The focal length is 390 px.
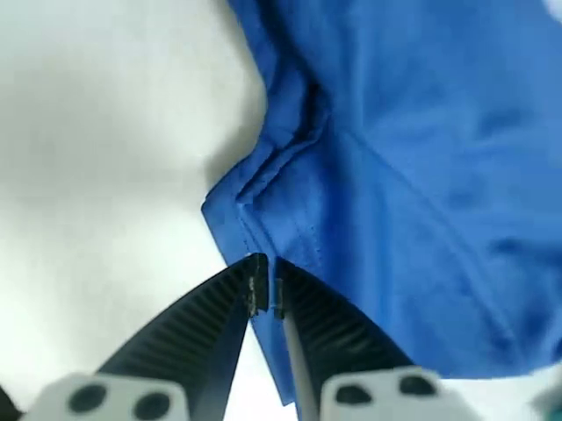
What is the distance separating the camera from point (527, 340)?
172mm

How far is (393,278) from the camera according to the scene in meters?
0.163

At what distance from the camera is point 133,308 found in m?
0.171

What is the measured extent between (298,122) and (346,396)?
0.309 ft

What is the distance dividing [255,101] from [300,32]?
27mm

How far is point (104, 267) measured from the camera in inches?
6.43

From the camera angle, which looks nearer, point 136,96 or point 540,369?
point 136,96

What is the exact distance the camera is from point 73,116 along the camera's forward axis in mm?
140

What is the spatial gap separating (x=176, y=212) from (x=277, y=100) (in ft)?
0.192

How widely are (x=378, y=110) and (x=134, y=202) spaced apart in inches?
3.83

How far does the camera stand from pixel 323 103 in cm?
13.8

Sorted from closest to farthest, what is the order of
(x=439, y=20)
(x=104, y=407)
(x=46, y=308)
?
(x=104, y=407), (x=439, y=20), (x=46, y=308)

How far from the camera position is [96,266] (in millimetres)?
163

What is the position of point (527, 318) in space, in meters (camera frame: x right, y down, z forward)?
(0.101, 0.046, 0.170)

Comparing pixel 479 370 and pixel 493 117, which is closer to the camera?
pixel 493 117

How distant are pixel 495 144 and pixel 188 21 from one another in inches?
4.53

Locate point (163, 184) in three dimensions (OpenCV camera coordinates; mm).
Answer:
(-48, -10, 150)

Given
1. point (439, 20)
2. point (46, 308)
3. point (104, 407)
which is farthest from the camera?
point (46, 308)

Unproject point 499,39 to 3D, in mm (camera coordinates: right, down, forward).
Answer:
(69, -57, 131)

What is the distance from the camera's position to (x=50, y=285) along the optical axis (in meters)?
0.166

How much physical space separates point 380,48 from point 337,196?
53mm

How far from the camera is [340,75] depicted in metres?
0.134
